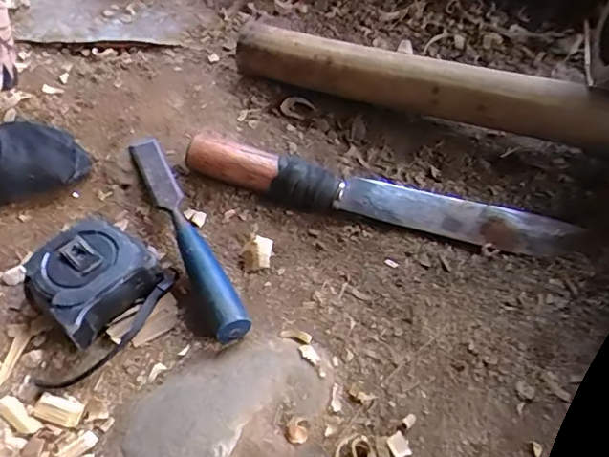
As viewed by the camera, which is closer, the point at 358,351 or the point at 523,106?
the point at 358,351

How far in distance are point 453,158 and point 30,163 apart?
38.7 centimetres

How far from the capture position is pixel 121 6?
638mm

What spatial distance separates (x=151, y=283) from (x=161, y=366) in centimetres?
6.7

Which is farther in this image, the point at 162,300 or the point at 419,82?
the point at 419,82

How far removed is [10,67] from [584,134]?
0.500m

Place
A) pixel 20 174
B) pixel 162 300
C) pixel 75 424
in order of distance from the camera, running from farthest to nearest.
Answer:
pixel 20 174 > pixel 162 300 > pixel 75 424

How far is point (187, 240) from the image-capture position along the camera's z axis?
0.417 m

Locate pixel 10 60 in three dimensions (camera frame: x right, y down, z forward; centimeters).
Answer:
(-24.5, -14.0, 44.5)

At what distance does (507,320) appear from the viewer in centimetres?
41.3

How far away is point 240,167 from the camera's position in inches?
18.13

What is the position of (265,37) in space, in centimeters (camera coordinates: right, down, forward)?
(-3.9, -18.8, 52.7)

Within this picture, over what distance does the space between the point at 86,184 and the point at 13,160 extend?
0.062 metres

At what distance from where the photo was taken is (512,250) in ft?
1.481

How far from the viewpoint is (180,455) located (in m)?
0.324

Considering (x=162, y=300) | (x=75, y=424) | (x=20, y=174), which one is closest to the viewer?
(x=75, y=424)

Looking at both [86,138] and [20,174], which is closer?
[20,174]

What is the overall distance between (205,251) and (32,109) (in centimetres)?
29.4

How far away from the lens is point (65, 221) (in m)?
0.469

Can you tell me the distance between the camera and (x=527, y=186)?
1.630 ft

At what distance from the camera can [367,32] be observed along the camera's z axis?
2.073ft

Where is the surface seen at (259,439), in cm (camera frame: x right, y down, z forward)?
(-2.9, 13.5, 34.2)

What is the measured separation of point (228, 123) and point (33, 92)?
22.2 cm
